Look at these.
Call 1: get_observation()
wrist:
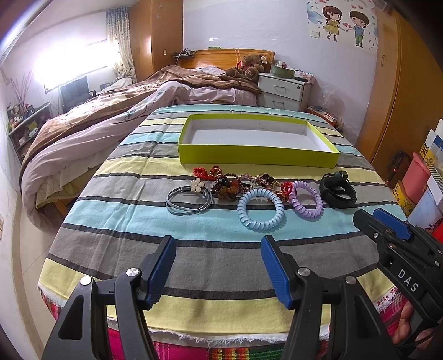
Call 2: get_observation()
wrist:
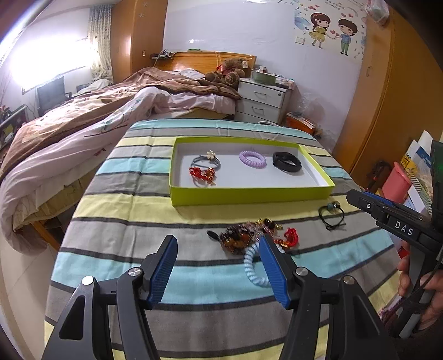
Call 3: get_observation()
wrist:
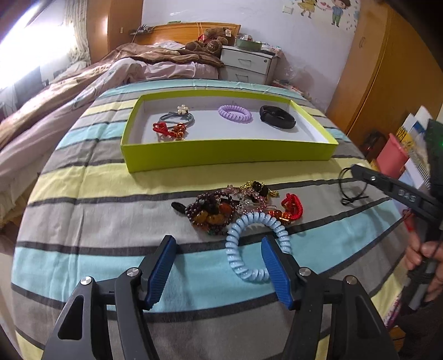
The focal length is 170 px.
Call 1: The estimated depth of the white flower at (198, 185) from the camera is 0.20 m.
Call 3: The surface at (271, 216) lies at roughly 0.13 m from the camera.
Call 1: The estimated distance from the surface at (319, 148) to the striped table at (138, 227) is 0.36 m.
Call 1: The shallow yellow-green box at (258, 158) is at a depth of 0.25 m.
